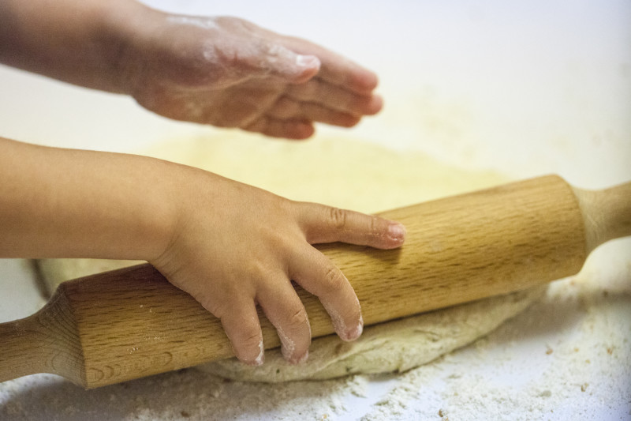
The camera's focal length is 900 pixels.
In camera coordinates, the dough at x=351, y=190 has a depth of 443 millimeters.
